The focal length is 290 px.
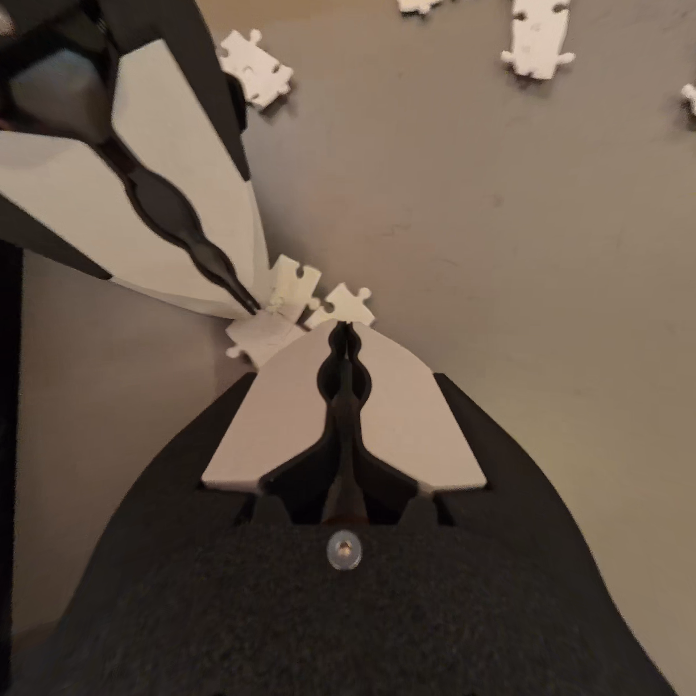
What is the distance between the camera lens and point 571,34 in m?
0.156

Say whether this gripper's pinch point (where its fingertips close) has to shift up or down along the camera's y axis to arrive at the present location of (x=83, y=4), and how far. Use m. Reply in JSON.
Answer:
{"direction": "up", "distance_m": 0.079}

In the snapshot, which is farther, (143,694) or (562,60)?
(562,60)

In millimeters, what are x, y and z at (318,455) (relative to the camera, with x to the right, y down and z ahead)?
(-7, 25, 69)

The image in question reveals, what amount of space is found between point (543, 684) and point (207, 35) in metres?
0.160

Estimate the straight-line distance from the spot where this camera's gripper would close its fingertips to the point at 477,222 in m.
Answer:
0.085

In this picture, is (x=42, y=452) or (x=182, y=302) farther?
(x=42, y=452)

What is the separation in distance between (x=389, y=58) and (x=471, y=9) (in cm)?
5.3

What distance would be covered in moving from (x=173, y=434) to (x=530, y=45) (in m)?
0.278

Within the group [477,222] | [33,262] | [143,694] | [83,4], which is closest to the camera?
[143,694]

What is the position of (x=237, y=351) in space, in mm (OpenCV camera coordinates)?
(-57, 2, 152)

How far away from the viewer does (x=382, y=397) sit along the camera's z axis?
0.085 m

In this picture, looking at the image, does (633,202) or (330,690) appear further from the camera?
(633,202)

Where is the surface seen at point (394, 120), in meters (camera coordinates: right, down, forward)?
(0.026, -0.126, 0.162)

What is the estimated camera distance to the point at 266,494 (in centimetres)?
6.3

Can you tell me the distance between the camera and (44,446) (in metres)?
0.158

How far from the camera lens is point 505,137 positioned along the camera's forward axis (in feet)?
0.500

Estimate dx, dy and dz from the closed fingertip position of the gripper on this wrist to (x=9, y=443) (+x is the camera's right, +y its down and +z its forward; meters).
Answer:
(-0.190, 0.064, 0.022)

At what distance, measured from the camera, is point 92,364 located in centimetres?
16.2

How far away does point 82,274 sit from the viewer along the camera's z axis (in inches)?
6.78

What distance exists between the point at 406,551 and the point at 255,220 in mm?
120

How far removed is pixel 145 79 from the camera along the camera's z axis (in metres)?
0.086

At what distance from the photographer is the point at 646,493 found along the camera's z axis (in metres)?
0.122

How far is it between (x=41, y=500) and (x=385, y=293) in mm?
210

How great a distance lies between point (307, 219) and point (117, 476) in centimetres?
16.8

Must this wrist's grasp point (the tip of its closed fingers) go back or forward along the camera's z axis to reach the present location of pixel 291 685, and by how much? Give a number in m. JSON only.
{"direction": "back", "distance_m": 0.106}

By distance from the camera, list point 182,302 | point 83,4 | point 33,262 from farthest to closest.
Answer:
point 33,262 > point 182,302 > point 83,4
